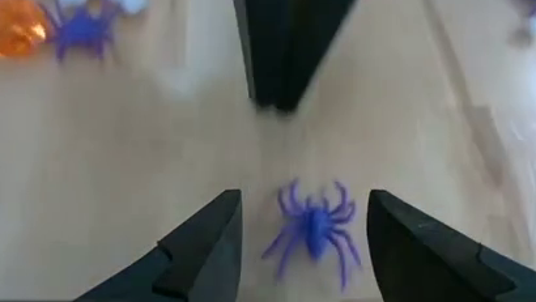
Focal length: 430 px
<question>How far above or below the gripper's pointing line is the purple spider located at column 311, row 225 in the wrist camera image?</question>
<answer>12 millimeters down</answer>
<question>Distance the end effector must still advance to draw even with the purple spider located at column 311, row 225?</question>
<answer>14 millimeters</answer>
